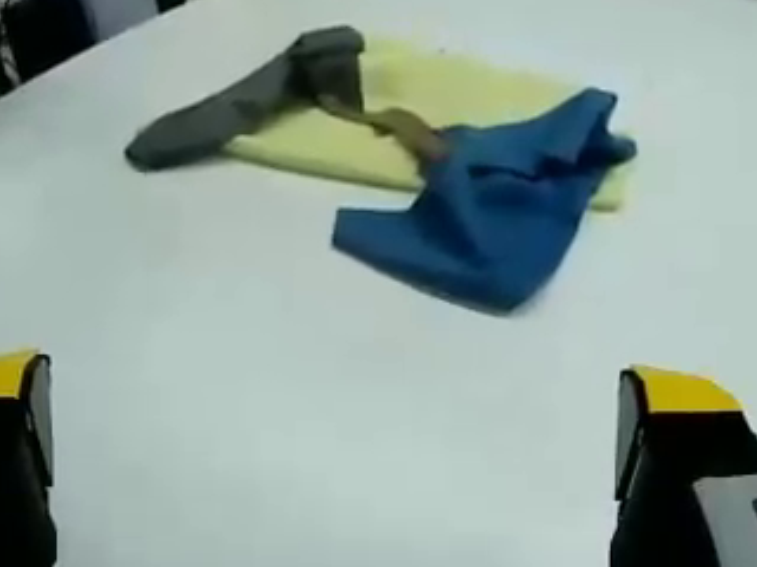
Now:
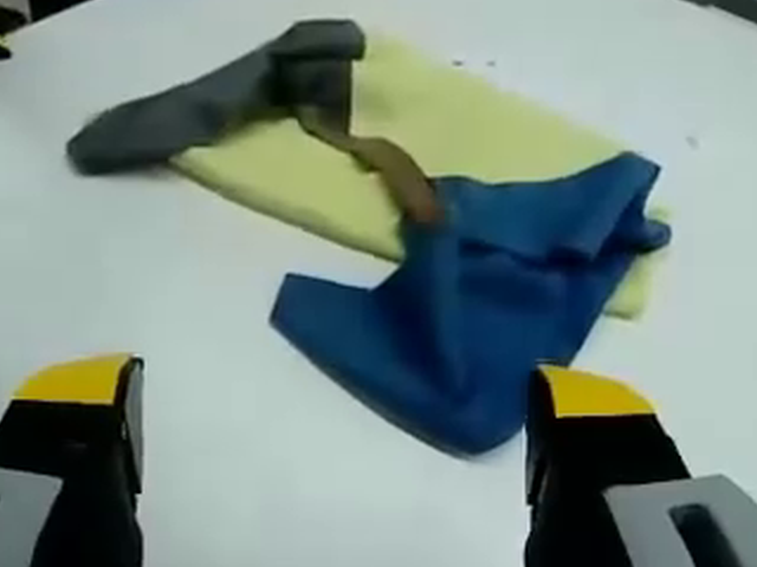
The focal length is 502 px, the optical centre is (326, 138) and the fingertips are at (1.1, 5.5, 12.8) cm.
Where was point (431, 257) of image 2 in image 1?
[448, 180]
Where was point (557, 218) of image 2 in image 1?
[540, 141]
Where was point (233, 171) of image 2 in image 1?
[277, 147]
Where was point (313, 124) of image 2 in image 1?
[333, 107]
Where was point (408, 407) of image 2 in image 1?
[449, 284]
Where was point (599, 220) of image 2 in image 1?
[573, 138]
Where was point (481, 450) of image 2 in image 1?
[513, 305]
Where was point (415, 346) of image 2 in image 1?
[447, 239]
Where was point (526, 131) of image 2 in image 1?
[507, 87]
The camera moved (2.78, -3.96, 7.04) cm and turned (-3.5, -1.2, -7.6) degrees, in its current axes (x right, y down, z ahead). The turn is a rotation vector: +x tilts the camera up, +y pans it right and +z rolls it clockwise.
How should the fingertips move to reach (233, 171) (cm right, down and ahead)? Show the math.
Same point in image 1: (277, 147)
Lens distortion: small
Without the rotation = (277, 147) rotated by (3.5, 1.2, 7.6) degrees = (289, 111)
Disparity in y = 111 - 171 = -60 px
Pixels from centre = 111 - 138 = -27 px
Depth = (focal length × move down - pixels from centre × move ahead) / disparity = (502 × (-3.96) - (-27) × 7.04) / (-60) = (-1987.92 - (-190.08)) / (-60) = -1797.84 / (-60) = 30.0 cm
Right of the camera = (x - centre x) × depth / focal length = (233 - 326) × 30.0 / 502 = -5.6 cm
Down from the camera = (y - centre y) × depth / focal length = (171 - 138) × 30.0 / 502 = 2.0 cm
From the fingertips = (right, down, depth) - fingertips = (-5.6, 2.0, 30.0) - (1.1, 5.5, 12.8) = (-6.7, -3.5, 17.2) cm
Would the fingertips close on that exact spot? no
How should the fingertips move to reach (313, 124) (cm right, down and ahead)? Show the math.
Same point in image 1: (333, 107)
Lens distortion: small
Without the rotation = (333, 107) rotated by (3.5, 1.2, 7.6) degrees = (350, 78)
Disparity in y = 78 - 124 = -46 px
Pixels from centre = 78 - 138 = -60 px
Depth = (focal length × move down - pixels from centre × move ahead) / disparity = (502 × (-3.96) - (-60) × 7.04) / (-46) = (-1987.92 - (-422.4)) / (-46) = -1565.52 / (-46) = 34.0 cm
Right of the camera = (x - centre x) × depth / focal length = (313 - 326) × 34.0 / 502 = -0.9 cm
Down from the camera = (y - centre y) × depth / focal length = (124 - 138) × 34.0 / 502 = -0.9 cm
From the fingertips = (right, down, depth) - fingertips = (-0.9, -0.9, 34.0) - (1.1, 5.5, 12.8) = (-2.0, -6.4, 21.2) cm
Would the fingertips close on that exact spot? no
